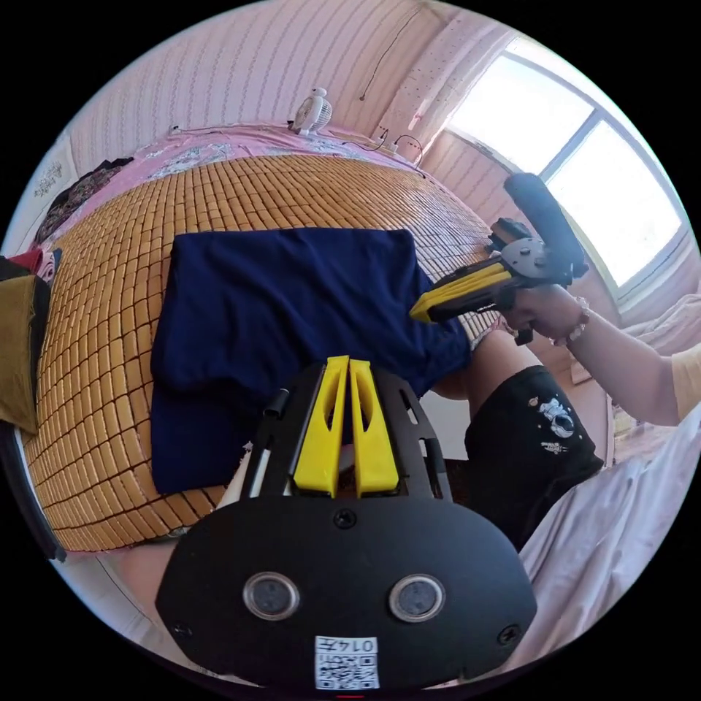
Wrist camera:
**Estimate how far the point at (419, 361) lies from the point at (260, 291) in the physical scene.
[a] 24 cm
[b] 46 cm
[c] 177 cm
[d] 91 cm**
a

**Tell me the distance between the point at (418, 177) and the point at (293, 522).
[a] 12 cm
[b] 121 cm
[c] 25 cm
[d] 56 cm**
b

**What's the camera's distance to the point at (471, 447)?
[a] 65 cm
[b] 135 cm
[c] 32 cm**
c

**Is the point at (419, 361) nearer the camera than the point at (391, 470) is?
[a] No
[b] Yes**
a

